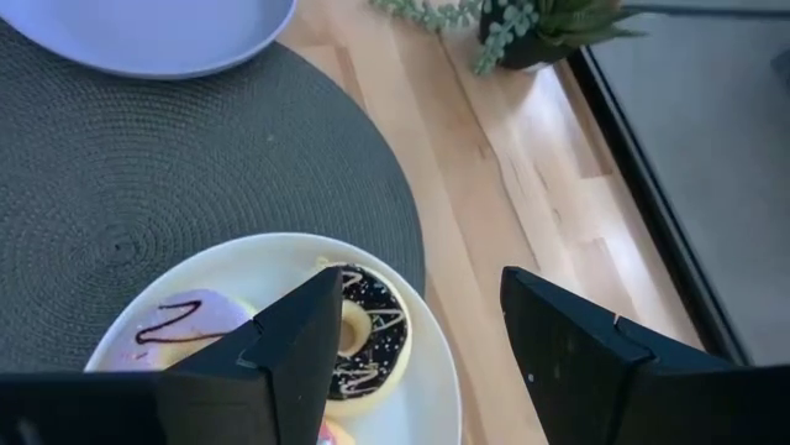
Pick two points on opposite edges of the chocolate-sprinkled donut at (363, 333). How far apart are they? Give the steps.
Real size: about 7.2 cm
Edge pixels: (367, 408), (374, 272)
Size in pixels = sqrt((374 - 367)^2 + (408 - 272)^2) = 136 px
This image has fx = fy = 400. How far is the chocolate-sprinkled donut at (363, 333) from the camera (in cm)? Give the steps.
Distance from the camera = focal length * real size / size in pixels = 400 * 7.2 / 136 = 21.2 cm
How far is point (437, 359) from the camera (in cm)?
24.6
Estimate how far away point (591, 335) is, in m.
0.069
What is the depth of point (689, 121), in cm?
153.7
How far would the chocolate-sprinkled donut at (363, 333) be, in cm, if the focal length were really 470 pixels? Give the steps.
Distance from the camera = focal length * real size / size in pixels = 470 * 7.2 / 136 = 24.9 cm
